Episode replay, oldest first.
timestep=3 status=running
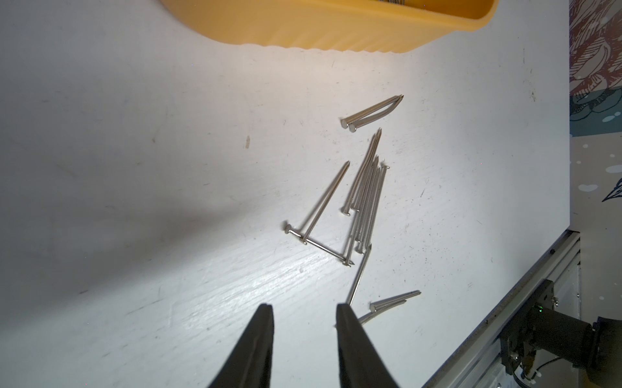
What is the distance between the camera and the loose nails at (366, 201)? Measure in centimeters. 19.4 centimeters
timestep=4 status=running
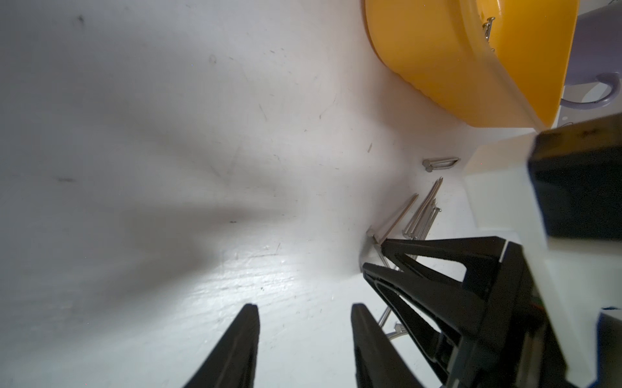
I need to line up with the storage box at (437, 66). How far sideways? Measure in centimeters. 8.1 centimeters to the right
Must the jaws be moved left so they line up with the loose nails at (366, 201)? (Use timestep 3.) no
